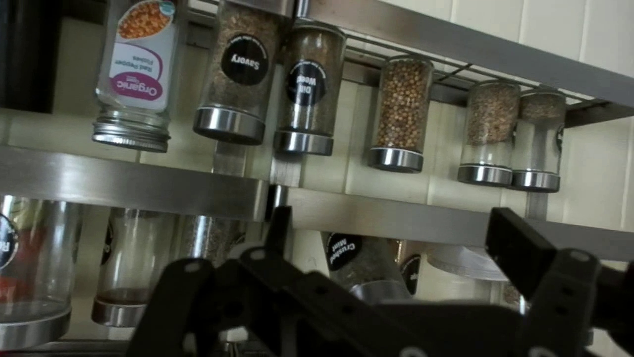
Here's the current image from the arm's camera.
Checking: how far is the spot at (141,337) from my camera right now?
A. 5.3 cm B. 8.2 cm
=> B. 8.2 cm
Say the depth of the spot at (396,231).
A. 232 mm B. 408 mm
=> A. 232 mm
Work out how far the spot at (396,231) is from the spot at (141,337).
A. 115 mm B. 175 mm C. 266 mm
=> B. 175 mm
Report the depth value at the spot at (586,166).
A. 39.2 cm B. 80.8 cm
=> A. 39.2 cm
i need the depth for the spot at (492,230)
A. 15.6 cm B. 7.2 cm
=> A. 15.6 cm
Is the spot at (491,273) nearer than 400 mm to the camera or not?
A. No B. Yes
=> B. Yes
